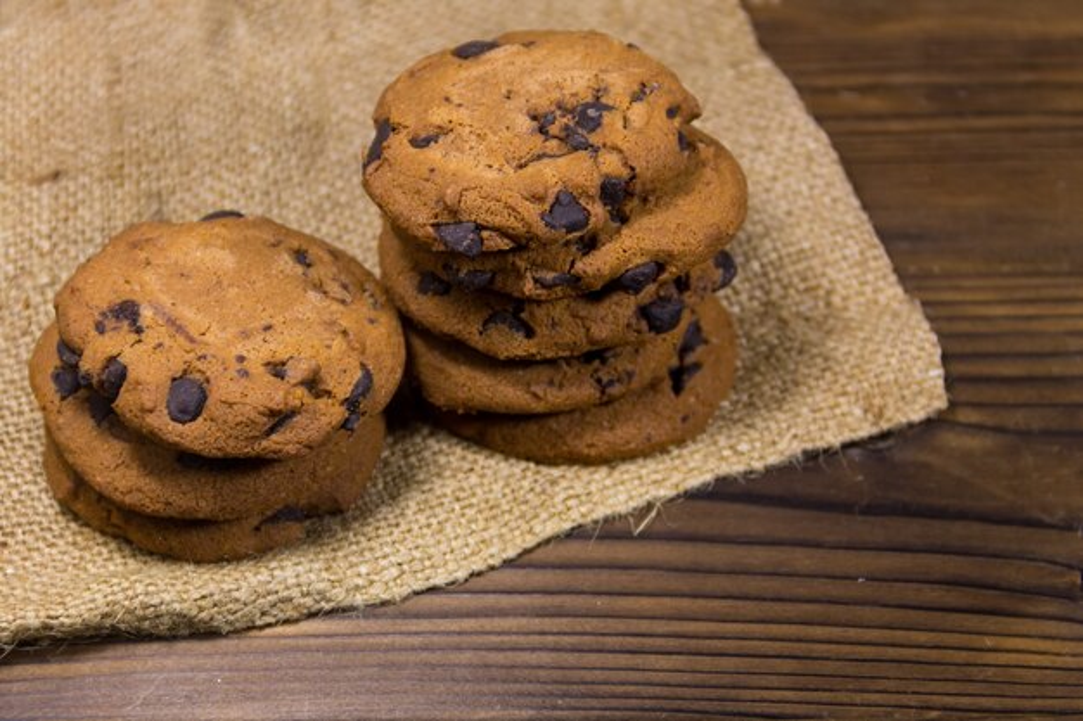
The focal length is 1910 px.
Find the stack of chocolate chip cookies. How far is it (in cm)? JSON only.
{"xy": [556, 246], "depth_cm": 33.1}
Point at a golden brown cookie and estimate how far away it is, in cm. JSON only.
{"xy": [185, 471], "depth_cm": 33.8}
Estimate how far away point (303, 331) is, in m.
0.335
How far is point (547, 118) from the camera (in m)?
0.338
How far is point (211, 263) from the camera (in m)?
0.341
